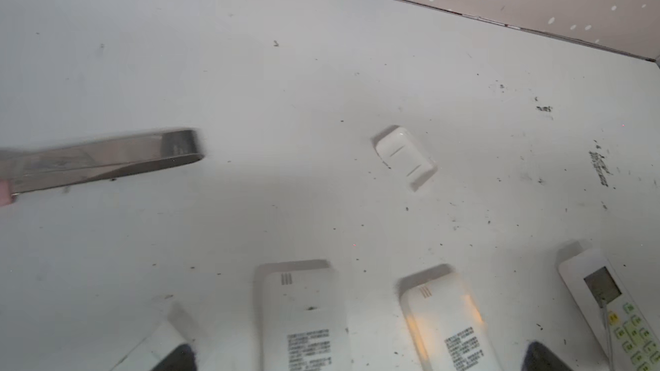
Question: If the pink-handled knife at x=34, y=171 were pushed a little toward the right edge of the frame, would it get farther from the centre?
Answer: no

Question: If the left half of the photo were blacked out, could you still see the pink-handled knife at x=34, y=171?
Answer: no

